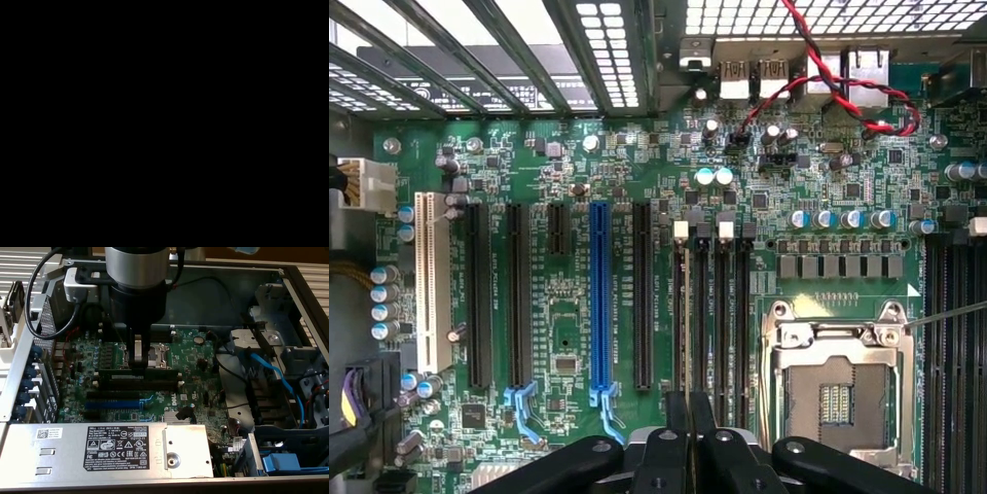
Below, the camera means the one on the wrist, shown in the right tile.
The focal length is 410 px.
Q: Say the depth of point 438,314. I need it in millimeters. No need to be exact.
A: approx. 192 millimetres
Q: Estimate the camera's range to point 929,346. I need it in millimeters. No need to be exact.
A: approx. 199 millimetres
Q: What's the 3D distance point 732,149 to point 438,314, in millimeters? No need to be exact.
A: approx. 163 millimetres
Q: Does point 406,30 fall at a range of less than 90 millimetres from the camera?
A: no
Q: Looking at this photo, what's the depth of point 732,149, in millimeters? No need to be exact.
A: approx. 200 millimetres
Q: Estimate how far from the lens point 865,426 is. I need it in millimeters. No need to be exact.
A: approx. 200 millimetres
